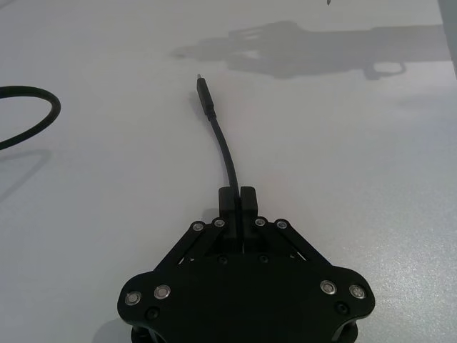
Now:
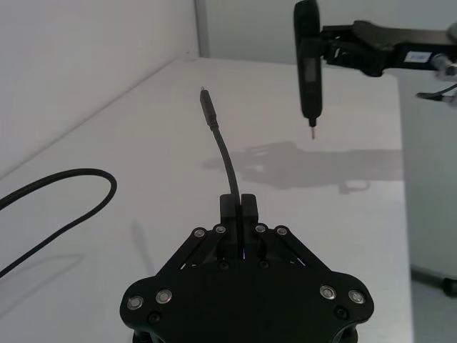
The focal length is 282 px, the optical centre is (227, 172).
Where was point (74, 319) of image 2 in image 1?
out of view
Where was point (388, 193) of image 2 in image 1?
[433, 76]
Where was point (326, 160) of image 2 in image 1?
[343, 41]
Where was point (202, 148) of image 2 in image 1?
[170, 34]
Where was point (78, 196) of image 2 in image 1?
out of view
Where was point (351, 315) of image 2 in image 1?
on the gripper
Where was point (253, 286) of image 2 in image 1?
on the gripper
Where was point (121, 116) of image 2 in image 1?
out of view
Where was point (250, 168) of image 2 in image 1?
[238, 54]
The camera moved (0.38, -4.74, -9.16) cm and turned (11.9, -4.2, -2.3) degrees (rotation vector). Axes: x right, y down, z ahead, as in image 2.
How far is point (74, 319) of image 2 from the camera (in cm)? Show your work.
In image 1: out of view, so can't triangulate
Estimated depth ≈ 23.6 cm
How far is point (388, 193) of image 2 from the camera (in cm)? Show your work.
In image 1: (433, 76)
Lens distortion: small
With the camera's turn undone = (433, 76) rotated by (-11.9, 4.2, 2.3) degrees = (459, 143)
Disparity in x = 459 - 388 = 71 px
Pixels from centre = 459 - 227 = 232 px
Depth = (focal length · move right - pixels from centre · move ahead) / disparity = (282 · 0.38 - 232 · (-9.16)) / 71 = (107.16 - (-2125.12)) / 71 = 2232.28 / 71 = 31.4 cm
